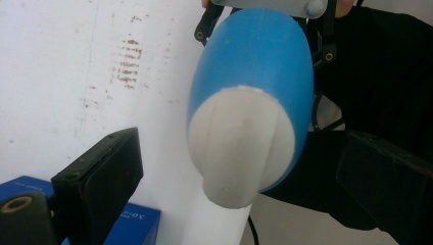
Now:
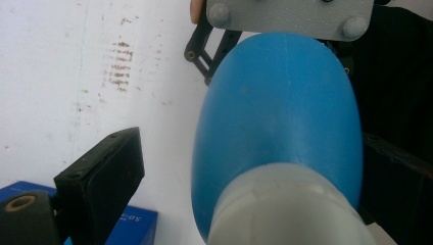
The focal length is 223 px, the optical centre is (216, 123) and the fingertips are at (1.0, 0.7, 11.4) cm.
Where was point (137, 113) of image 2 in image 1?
[144, 111]
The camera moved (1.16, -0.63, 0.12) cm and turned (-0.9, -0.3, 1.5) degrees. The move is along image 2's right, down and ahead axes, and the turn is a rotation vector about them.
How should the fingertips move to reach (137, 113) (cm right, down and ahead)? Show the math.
In image 1: (144, 111)
Lens distortion: small
Corrected for the turn = (144, 111) rotated by (0.9, 0.3, -1.5) degrees = (145, 109)
Shift in x = 145 − 137 = 8 px, too small to triangulate
Estimated depth ≈ 34.6 cm
Right of the camera ≈ -12.4 cm
Down from the camera ≈ -1.4 cm
From the fingertips = (right, down, depth) − fingertips = (-12.4, -1.4, 34.6) − (1.0, 0.7, 11.4) = (-13.4, -2.1, 23.2) cm
Would the fingertips close on that exact spot? no
